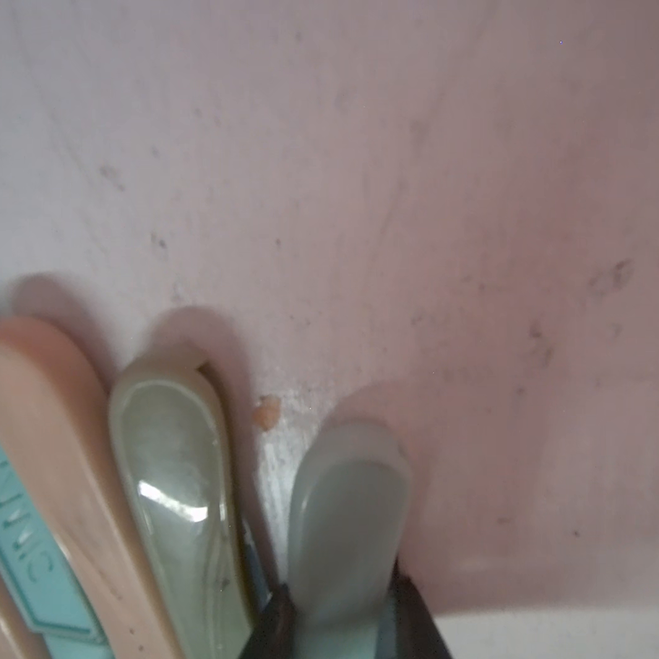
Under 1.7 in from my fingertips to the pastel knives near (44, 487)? no
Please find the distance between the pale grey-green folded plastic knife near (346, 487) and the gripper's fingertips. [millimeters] I estimate 36 mm.
